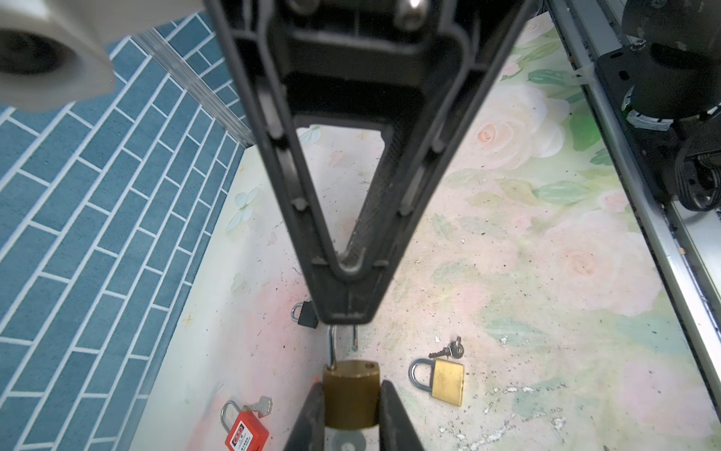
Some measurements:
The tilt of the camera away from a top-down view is 42°.
